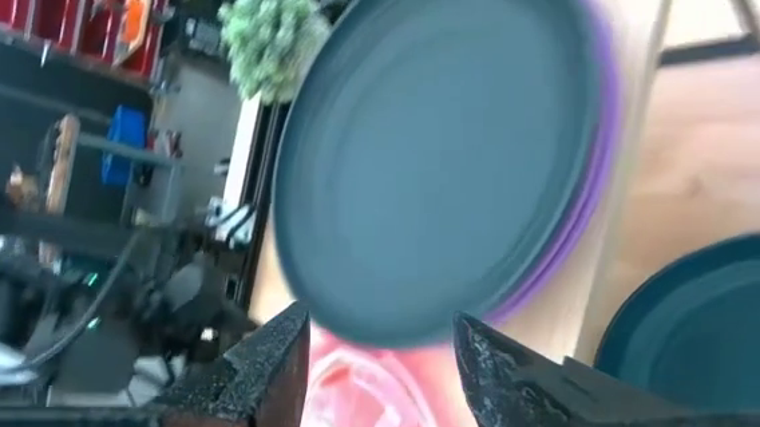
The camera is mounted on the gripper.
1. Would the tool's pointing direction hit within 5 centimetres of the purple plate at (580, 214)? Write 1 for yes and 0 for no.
0
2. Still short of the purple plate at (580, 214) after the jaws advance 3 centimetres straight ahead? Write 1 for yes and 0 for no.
1
